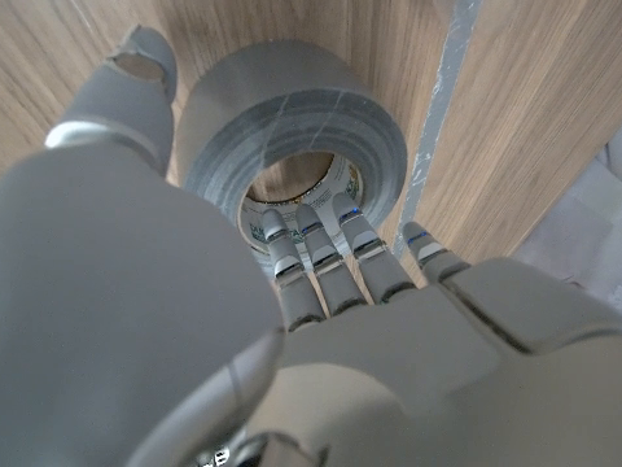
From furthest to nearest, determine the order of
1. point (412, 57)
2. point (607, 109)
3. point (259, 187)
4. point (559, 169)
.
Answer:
point (559, 169) → point (607, 109) → point (259, 187) → point (412, 57)

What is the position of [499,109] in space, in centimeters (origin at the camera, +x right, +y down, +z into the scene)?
(15.5, -9.3, 23.6)

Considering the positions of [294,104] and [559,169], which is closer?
[294,104]

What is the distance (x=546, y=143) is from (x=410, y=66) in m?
0.209

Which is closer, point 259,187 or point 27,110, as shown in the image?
point 27,110

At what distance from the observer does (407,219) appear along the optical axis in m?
0.308

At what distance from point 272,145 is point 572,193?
1.463ft

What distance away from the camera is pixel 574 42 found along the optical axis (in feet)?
0.694

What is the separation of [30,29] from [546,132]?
0.377 m

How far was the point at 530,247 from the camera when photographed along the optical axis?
1.506ft

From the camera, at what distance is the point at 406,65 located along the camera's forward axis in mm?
181

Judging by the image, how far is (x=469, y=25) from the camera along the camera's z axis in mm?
176

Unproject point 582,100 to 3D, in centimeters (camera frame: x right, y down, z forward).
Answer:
(24.8, -11.1, 26.1)

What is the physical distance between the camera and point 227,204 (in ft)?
0.473

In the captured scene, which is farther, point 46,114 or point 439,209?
point 439,209

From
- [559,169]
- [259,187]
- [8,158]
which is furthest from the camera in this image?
[559,169]

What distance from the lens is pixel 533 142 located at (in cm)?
28.3

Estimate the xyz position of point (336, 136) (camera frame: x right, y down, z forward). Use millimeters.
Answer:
(12, -42, 138)

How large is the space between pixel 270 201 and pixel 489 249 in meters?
0.386

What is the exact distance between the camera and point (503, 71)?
0.688 ft

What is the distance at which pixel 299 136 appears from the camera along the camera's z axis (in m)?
0.131

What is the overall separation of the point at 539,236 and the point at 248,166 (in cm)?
49.4
